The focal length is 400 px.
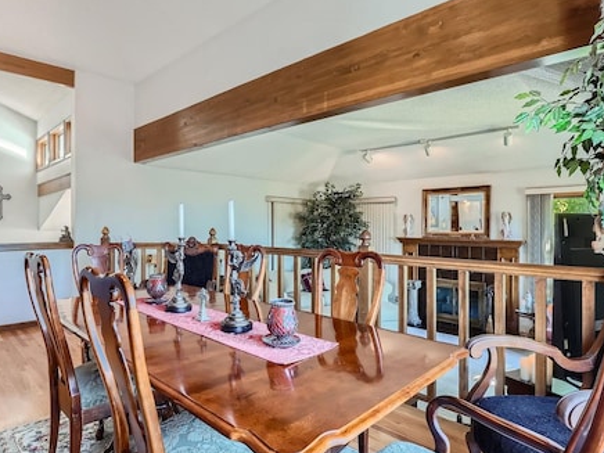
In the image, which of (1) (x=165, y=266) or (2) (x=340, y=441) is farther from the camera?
(1) (x=165, y=266)

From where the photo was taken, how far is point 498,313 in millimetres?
2317

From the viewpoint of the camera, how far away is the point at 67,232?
4879 millimetres

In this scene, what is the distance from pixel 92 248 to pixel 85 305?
205cm

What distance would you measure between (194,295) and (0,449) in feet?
4.38

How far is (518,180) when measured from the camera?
607cm

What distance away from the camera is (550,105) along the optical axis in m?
1.60

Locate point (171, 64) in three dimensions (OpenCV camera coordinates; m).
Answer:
(-1.44, -1.76, 4.24)

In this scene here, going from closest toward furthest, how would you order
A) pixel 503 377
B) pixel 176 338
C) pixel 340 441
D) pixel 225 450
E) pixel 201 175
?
pixel 340 441
pixel 225 450
pixel 176 338
pixel 503 377
pixel 201 175

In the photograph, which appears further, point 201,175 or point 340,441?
point 201,175

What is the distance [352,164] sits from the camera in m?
7.13

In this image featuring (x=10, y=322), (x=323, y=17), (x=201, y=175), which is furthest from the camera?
(x=201, y=175)

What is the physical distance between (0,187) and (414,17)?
22.3 ft

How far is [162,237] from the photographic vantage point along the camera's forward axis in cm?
498

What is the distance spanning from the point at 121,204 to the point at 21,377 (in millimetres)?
2295

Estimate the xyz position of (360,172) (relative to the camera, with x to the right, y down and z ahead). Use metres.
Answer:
(0.98, -0.94, 7.28)

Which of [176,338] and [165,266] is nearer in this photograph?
[176,338]

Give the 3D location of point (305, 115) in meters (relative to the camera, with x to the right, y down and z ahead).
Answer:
(0.00, -0.80, 2.97)

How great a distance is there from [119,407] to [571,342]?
2.85m

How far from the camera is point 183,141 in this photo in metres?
4.02

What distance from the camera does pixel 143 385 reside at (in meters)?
0.91

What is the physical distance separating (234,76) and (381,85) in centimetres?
154

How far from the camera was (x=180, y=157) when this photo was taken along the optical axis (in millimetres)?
4728
